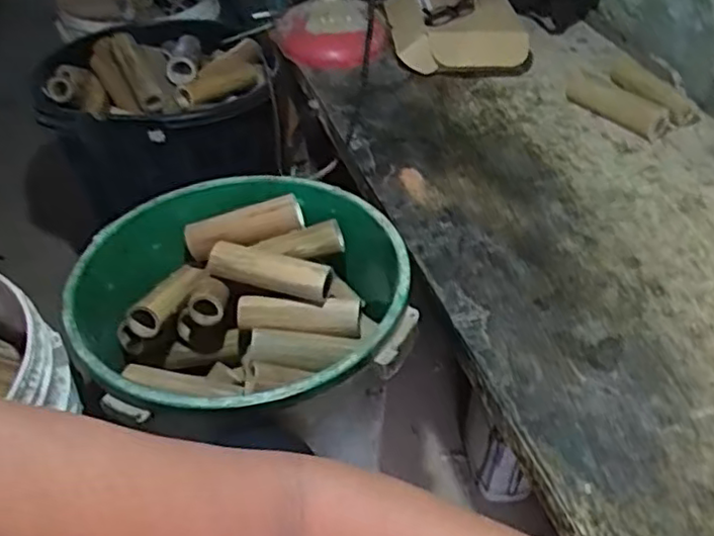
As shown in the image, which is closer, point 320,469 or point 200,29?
point 320,469

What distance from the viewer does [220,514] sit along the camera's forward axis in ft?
1.105

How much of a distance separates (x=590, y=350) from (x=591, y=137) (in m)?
0.500

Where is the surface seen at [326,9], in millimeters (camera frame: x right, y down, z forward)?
(-63, -525, 1376)

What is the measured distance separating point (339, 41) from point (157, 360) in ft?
2.331

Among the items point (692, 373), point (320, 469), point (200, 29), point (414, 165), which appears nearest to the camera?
point (320, 469)

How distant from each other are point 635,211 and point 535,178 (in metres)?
0.159

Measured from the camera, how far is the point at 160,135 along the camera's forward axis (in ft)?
4.092

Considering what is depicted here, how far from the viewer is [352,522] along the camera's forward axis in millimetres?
364

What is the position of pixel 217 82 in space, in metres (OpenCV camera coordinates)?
(-0.282, -0.376, 1.372)

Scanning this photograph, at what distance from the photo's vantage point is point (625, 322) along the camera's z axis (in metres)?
0.845

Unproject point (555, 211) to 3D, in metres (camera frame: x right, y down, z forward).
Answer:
(0.297, -0.084, 1.014)

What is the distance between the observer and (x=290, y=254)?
1.018m

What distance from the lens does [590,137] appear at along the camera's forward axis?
117.2 cm

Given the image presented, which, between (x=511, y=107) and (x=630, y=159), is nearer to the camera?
(x=630, y=159)

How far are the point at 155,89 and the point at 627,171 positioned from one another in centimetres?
86.3

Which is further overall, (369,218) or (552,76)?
(552,76)

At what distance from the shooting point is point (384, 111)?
48.16 inches

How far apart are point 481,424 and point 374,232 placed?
384mm

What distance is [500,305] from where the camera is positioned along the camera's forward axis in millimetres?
866

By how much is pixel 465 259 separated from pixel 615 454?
1.082 feet

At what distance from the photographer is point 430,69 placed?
1351 millimetres

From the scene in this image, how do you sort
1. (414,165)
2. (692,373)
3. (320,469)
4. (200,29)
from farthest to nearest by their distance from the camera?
(200,29), (414,165), (692,373), (320,469)
